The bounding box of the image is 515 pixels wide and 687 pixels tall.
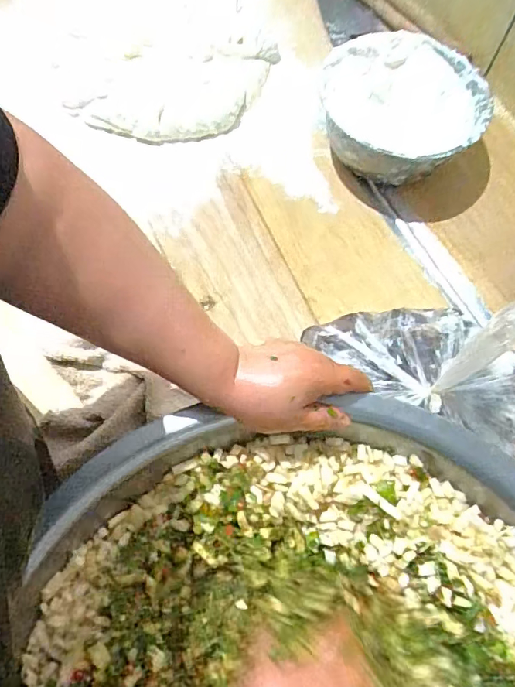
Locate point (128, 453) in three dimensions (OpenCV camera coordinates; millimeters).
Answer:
(-103, 88, 365)

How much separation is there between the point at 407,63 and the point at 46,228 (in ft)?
1.81

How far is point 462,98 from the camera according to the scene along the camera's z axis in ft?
1.94

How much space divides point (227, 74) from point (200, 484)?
562mm

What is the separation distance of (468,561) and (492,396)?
15.6cm

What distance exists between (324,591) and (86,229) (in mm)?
343

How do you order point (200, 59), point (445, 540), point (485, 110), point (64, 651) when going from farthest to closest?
point (200, 59) → point (485, 110) → point (445, 540) → point (64, 651)

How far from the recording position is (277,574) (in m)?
0.38

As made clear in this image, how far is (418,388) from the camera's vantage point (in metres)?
0.43

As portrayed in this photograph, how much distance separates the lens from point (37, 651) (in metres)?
0.34

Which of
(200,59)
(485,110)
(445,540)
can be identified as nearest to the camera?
(445,540)

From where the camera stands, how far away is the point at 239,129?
0.66m

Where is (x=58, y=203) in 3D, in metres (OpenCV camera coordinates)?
(-0.115, -0.081, 0.264)

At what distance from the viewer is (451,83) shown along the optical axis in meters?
0.59

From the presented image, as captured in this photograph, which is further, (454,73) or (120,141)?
(120,141)

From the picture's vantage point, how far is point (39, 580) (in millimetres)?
349

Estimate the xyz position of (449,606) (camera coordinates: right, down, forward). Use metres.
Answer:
(0.152, 0.208, 0.361)

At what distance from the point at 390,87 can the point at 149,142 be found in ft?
1.11

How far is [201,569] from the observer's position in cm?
38.0

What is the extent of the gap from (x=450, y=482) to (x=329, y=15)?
0.72 meters

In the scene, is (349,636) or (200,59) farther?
(200,59)

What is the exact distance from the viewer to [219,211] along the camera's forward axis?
0.60 meters

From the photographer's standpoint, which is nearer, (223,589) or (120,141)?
(223,589)
